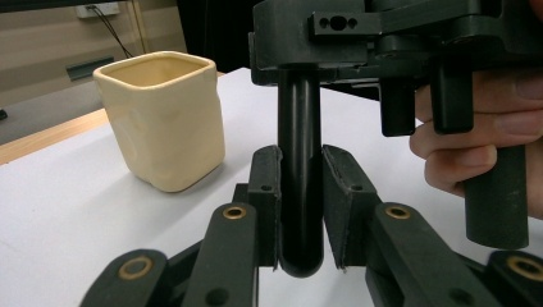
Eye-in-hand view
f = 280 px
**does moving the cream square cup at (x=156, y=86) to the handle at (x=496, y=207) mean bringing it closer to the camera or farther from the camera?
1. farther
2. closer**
2

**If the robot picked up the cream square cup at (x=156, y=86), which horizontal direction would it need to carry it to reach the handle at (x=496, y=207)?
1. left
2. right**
2

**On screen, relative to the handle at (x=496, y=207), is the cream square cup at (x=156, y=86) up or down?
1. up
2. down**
1

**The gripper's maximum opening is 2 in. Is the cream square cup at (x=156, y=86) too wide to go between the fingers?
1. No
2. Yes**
2

